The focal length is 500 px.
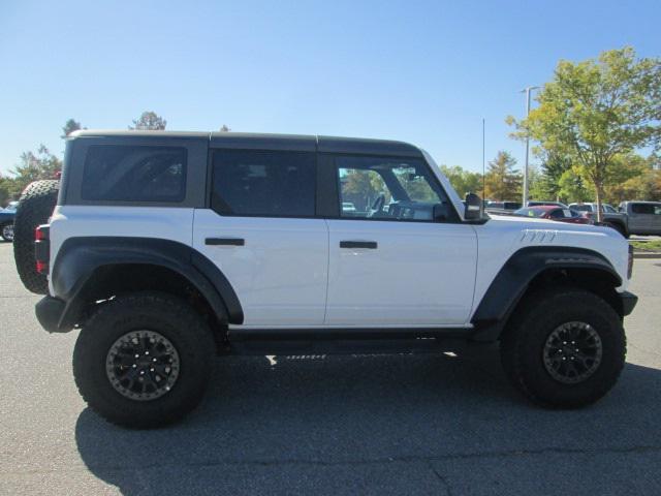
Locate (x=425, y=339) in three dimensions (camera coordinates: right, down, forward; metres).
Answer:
(0.72, 0.70, 3.81)

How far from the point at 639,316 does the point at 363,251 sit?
210 inches

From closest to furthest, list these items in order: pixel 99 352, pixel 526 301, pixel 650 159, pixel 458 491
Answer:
pixel 458 491, pixel 99 352, pixel 526 301, pixel 650 159

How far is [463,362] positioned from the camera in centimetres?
493

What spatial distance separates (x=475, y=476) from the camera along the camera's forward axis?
2.84 m

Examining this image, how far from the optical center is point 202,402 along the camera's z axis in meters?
3.86

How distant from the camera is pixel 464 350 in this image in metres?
3.87

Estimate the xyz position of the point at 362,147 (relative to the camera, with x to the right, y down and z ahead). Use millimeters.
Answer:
(235, -750, 3732)

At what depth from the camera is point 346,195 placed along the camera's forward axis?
12.1 feet

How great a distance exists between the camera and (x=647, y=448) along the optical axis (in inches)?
125

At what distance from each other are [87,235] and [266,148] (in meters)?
1.34

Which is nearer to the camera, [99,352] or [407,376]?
[99,352]

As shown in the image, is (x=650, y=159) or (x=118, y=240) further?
(x=650, y=159)

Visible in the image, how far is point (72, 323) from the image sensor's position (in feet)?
11.2

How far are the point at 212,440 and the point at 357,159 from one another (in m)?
2.20

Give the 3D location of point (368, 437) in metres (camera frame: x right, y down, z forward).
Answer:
(0.25, 1.25, 3.30)

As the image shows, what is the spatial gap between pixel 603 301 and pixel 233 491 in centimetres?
299

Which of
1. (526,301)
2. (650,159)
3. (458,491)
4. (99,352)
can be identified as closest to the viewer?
(458,491)

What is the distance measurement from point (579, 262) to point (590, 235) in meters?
0.30

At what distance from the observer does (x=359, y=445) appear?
3.19m

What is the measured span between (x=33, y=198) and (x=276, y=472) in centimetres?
270

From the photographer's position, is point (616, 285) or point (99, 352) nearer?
point (99, 352)

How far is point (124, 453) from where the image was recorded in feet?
10.1
